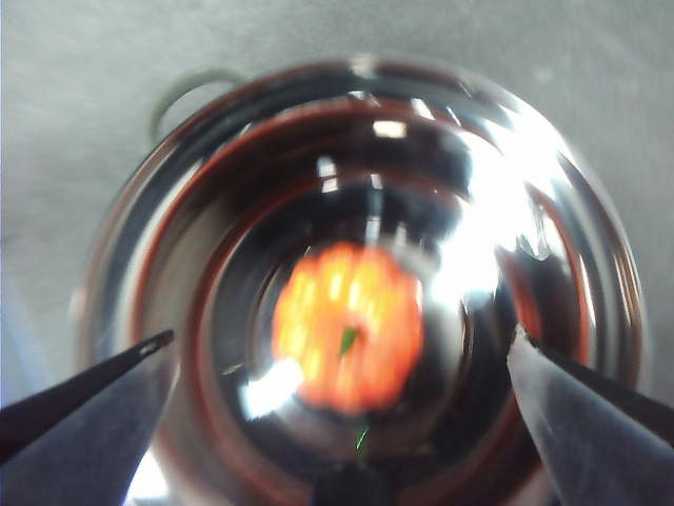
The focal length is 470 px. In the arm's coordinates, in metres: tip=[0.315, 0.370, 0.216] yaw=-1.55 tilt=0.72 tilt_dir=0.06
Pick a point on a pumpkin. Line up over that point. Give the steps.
Pumpkin: at (348, 322)
Where the gripper would land: (349, 375)
Offset right in the image ≈ 0.000 m
Offset up in the image ≈ 0.025 m
Image right, in the arm's axes = (cos(yaw), sin(yaw)) = (cos(-1.55), sin(-1.55)) = (0.021, -1.000)
Image up, in the arm's axes = (-sin(yaw), cos(yaw)) = (1.000, 0.021)
Move = offset right · image right + offset up · image up = 0.000 · (0.021, -1.000) + 0.025 · (1.000, 0.021) = (0.025, 0.001) m
Target = tip + move = (0.315, 0.370) + (0.025, 0.001) = (0.340, 0.371) m
Distance to move = √(0.025² + 0.001²) = 0.025 m
Lined up to begin with (within 0.02 m)? 0.025 ≥ 0.02, so no
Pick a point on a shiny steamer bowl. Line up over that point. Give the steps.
Shiny steamer bowl: at (424, 163)
Where the gripper would land: (349, 375)
Offset right in the image ≈ 0.040 m
Offset up in the image ≈ 0.114 m
Image right, in the arm's axes = (cos(yaw), sin(yaw)) = (cos(-1.55), sin(-1.55)) = (0.021, -1.000)
Image up, in the arm's axes = (-sin(yaw), cos(yaw)) = (1.000, 0.021)
Move = offset right · image right + offset up · image up = 0.040 · (0.021, -1.000) + 0.114 · (1.000, 0.021) = (0.115, -0.038) m
Target = tip + move = (0.315, 0.370) + (0.115, -0.038) = (0.430, 0.332) m
Distance to move = √(0.115² + (-0.038)²) = 0.121 m
Lined up to begin with (within 0.02 m)? 0.121 ≥ 0.02, so no
